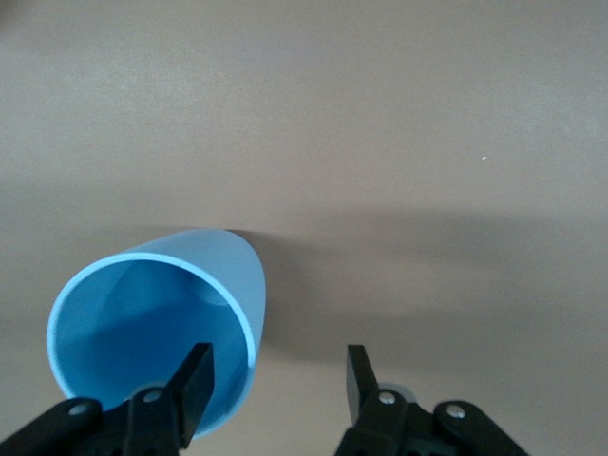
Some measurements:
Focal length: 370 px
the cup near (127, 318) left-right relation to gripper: Left
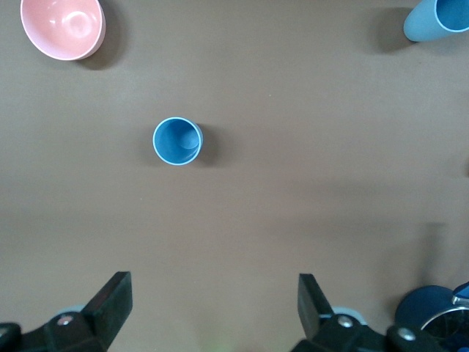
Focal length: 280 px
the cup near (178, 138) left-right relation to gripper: Left
